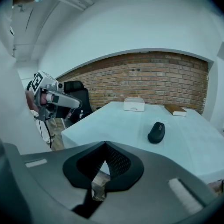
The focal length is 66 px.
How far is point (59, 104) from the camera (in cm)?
15.6
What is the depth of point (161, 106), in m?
0.67
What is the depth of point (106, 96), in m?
1.10
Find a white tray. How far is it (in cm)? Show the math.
Location: (134, 104)
Edges: (123, 103), (144, 104)
Size in the image = √((144 - 123)² + (104 - 103)²) = 21 px
Real size ≈ 19.8 cm
Distance = focal length × real size / size in the image = 66 × 19.8 / 21 = 62.2 cm
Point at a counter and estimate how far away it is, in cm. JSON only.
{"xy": [111, 127], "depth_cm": 41.9}
